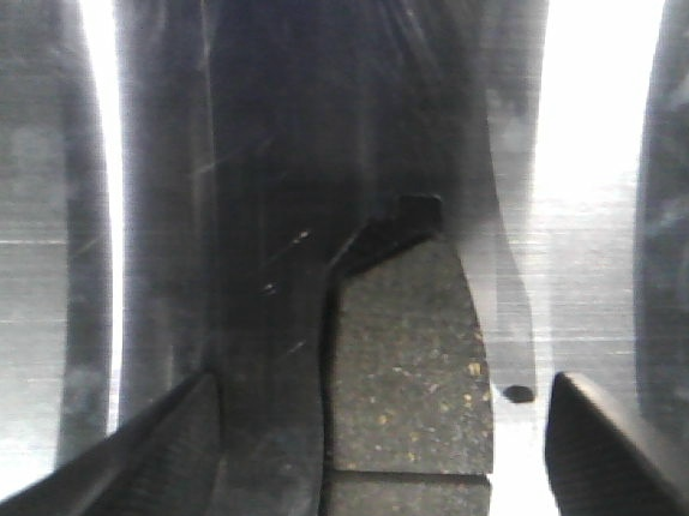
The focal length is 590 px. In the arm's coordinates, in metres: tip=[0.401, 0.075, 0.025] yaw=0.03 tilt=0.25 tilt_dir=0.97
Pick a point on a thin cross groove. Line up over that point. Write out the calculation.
Thin cross groove: pixel (409, 477)
Going straight down, the gripper lands at: (376, 402)
Offset right in the image ≈ 0.007 m
Offset up in the image ≈ -0.017 m
Image right, in the arm's axes = (cos(yaw), sin(yaw)) = (cos(0.03), sin(0.03)) = (1.000, 0.030)
Image up, in the arm's axes = (-sin(yaw), cos(yaw)) = (-0.030, 1.000)
Move = offset right × image right + offset up × image up = 0.007 × (1.000, 0.030) + (-0.017) × (-0.030, 1.000) = (0.008, -0.017) m
New position = tip + move = (0.401, 0.075) + (0.008, -0.017) = (0.409, 0.058) m
Length of the move = √(0.008² + (-0.017)²) = 0.019 m
Lined up already (within 0.02 m)? 0.019 < 0.02, so yes
